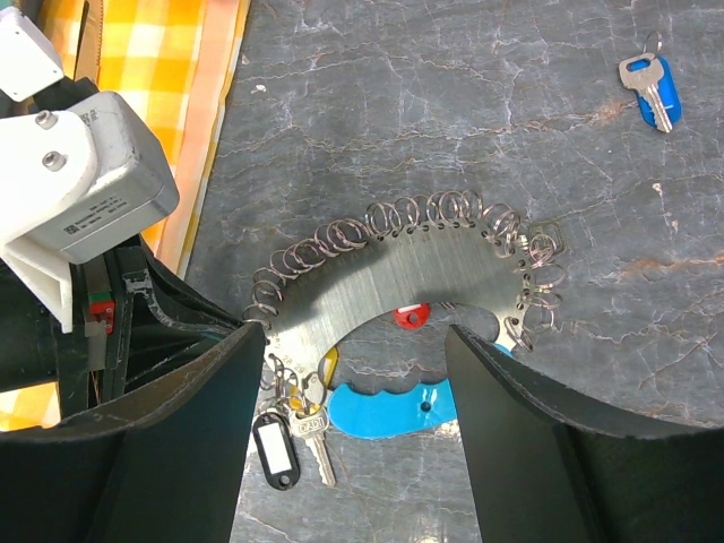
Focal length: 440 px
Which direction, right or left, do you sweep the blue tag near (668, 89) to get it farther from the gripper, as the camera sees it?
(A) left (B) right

B

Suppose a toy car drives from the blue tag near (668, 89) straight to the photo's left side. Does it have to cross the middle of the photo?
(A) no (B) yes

B

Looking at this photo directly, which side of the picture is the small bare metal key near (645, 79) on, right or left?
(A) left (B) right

B

